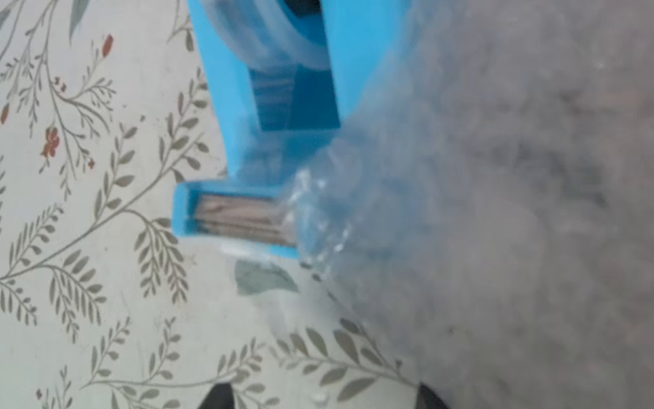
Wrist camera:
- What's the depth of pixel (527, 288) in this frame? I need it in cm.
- 9.4 centimeters
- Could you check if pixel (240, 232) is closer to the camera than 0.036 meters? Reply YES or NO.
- NO
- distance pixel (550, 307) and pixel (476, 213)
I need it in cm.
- 2.3 centimeters
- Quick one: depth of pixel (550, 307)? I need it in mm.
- 92 millimeters
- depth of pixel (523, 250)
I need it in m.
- 0.095 meters
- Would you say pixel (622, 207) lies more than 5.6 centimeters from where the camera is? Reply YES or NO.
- YES
